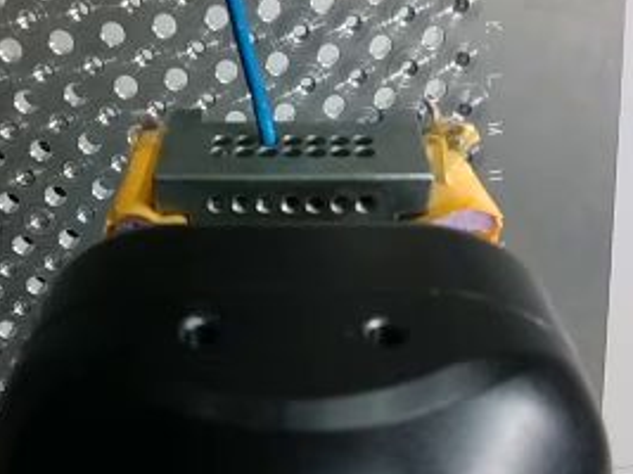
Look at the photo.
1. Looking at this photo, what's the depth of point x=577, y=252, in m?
~0.323 m
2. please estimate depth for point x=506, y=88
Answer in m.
~0.288 m
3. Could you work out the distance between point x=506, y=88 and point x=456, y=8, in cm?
~3.8 cm
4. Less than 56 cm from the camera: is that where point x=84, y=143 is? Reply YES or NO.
YES
